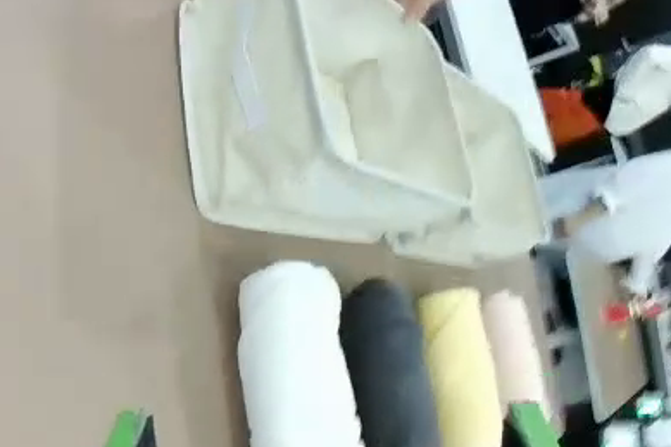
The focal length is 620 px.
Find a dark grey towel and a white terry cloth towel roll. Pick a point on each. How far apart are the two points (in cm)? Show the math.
Dark grey towel: pixel (382, 332), depth ≈ 57.8 cm
White terry cloth towel roll: pixel (297, 392), depth ≈ 45.1 cm
Gap across the image ≈ 7.9 cm
Depth gap = 57.8 − 45.1 = 12.7 cm
Straight-line distance = √(gap across the image² + depth gap²) = √(7.9² + 12.7²) = 15.0 cm
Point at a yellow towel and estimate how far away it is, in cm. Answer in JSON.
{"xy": [457, 349], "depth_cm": 70.8}
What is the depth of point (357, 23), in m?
0.631
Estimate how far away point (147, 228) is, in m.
0.457
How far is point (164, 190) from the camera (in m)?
0.482
